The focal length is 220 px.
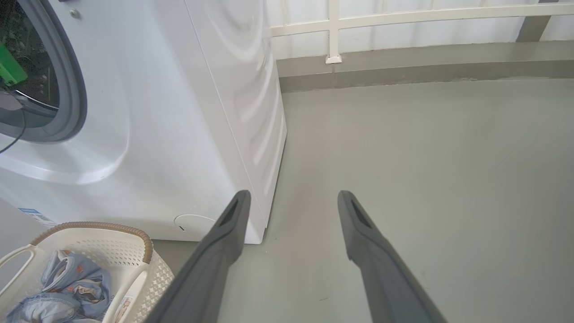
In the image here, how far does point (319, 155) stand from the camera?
66.0cm

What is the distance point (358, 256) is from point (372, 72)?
992 millimetres

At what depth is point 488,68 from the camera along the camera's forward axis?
2.708 feet

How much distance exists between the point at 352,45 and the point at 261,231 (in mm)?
1022

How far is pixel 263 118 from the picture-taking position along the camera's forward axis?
0.464 m

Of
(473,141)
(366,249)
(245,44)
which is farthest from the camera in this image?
(473,141)

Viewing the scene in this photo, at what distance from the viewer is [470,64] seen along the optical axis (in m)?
0.832

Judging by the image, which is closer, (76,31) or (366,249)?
(366,249)

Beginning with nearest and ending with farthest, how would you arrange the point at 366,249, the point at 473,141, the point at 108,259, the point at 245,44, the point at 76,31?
1. the point at 366,249
2. the point at 76,31
3. the point at 245,44
4. the point at 108,259
5. the point at 473,141

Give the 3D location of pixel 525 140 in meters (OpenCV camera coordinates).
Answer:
(0.658, -0.055, 0.573)

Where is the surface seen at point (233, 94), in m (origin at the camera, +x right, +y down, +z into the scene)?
(-0.071, -0.093, 0.314)

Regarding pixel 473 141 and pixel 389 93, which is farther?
pixel 389 93

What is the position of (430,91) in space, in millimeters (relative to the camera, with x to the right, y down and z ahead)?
(559, -262, 836)

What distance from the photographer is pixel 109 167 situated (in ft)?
1.129

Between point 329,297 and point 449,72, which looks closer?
point 329,297

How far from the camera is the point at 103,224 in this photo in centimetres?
40.6

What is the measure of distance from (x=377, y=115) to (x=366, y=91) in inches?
7.85

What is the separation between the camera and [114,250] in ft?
1.478

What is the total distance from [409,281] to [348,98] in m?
0.908

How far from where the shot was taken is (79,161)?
0.355 meters

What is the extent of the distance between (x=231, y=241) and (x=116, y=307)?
0.315m

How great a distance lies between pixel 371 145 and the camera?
65.6 cm

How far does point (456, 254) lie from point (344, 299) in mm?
224
